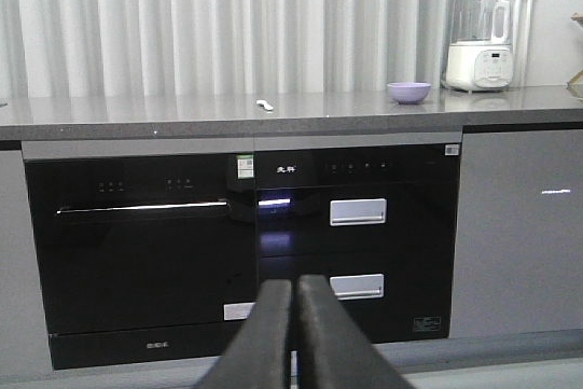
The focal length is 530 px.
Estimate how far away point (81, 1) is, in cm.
192.0
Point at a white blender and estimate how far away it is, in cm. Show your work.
Position in the image: (477, 39)
Endpoints: (449, 39), (511, 40)
Size in pixels = sqrt((511 - 449)**2 + (40 - 39)**2) = 62 px
True size ~ 22.4 cm
Depth = focal length * true size / size in pixels = 530 * 22.4 / 62 = 191.5 cm
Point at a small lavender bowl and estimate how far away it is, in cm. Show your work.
Position in the image: (410, 92)
Endpoints: (388, 93), (428, 93)
Size in pixels = 428 - 388 = 40 px
True size ~ 11.8 cm
Depth = focal length * true size / size in pixels = 530 * 11.8 / 40 = 156.3 cm
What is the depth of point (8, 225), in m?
1.388
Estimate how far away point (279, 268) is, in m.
1.535
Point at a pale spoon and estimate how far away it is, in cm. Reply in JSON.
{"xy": [265, 105], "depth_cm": 159.7}
